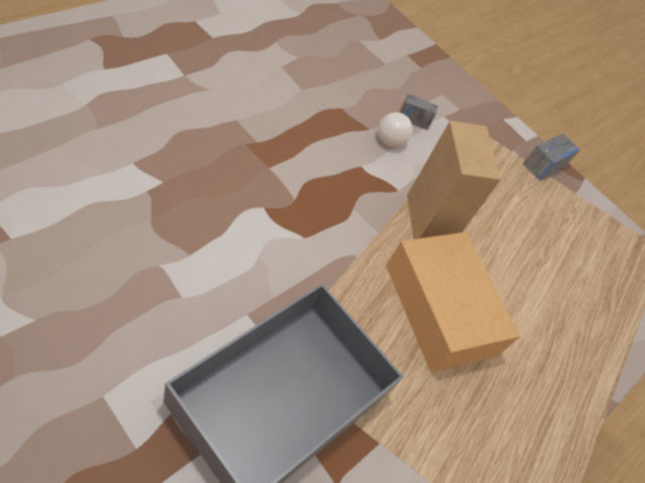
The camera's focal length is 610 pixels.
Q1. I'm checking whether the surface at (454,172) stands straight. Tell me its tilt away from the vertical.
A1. 0 degrees

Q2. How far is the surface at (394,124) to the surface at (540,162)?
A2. 10.8 inches

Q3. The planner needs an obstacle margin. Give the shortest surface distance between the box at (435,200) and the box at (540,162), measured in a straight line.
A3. 8.2 inches

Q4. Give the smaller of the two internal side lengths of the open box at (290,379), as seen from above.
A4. 5.8 inches

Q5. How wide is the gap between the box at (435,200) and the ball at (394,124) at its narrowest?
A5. 3.5 inches

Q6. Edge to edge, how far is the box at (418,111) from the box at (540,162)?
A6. 7.1 inches

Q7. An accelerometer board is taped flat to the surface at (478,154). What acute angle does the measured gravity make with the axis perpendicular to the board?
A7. 0 degrees

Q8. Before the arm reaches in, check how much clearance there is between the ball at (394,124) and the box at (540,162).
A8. 8.7 inches

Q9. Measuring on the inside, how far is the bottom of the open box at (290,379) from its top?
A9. 2.2 inches

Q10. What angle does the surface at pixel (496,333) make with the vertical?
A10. 90 degrees

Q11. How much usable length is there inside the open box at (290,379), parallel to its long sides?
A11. 8.7 inches

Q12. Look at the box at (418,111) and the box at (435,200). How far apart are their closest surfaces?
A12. 6.1 inches

